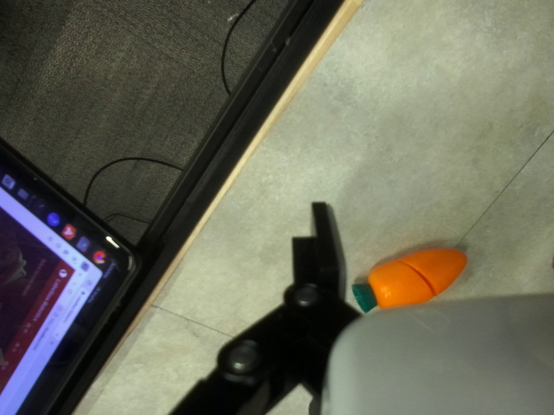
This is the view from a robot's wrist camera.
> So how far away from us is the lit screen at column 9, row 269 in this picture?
25.3 centimetres.
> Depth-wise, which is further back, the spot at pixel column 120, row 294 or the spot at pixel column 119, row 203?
The spot at pixel column 119, row 203.
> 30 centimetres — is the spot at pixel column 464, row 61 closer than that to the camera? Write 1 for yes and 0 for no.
1
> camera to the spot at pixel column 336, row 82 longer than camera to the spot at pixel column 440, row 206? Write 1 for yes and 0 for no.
0
